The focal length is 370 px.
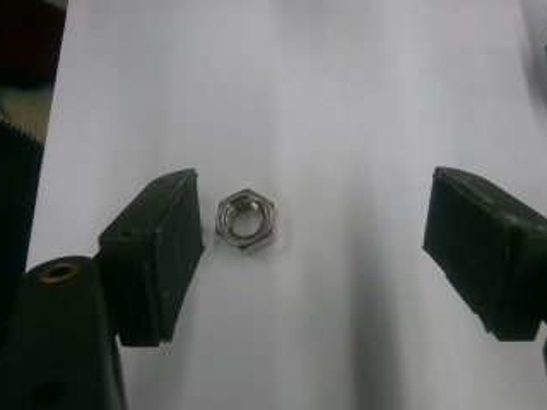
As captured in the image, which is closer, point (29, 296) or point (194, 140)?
point (29, 296)

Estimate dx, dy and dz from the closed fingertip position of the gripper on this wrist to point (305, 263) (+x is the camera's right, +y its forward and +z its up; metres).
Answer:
(-0.001, 0.027, -0.014)

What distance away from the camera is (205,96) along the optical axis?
16.6 centimetres

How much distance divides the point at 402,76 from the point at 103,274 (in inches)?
5.61

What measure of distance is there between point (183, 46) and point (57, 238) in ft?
0.332

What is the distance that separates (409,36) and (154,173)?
128 mm

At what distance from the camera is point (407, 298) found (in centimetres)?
13.2

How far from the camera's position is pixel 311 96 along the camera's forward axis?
0.528 feet

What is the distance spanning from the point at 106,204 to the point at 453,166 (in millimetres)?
142

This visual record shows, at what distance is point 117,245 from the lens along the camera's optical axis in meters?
0.073

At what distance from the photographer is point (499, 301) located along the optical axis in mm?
73

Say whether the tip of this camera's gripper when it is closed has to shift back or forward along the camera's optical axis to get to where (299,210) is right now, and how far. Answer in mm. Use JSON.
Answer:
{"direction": "forward", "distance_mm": 34}

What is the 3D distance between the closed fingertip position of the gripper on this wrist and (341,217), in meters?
0.034

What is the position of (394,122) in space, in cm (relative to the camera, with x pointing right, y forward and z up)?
(5.1, 15.3, 3.5)

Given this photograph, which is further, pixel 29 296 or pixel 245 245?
pixel 245 245

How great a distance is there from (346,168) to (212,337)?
0.270 feet

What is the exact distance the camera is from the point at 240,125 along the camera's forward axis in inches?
6.29

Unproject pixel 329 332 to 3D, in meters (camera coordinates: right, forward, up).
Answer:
(0.020, 0.131, -0.045)

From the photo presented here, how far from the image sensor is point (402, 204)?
14.2 centimetres

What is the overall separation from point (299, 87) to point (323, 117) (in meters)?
0.018

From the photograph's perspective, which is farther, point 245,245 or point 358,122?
point 358,122

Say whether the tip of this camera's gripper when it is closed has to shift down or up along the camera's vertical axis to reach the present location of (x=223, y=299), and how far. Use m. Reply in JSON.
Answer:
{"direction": "down", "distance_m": 0.027}

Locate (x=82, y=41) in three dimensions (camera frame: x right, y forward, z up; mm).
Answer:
(-92, 182, 79)

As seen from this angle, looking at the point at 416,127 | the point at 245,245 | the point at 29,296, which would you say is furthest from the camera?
the point at 416,127

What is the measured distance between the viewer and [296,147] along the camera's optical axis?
0.505 ft

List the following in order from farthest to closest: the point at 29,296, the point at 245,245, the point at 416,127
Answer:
the point at 416,127
the point at 245,245
the point at 29,296

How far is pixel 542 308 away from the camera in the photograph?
72mm
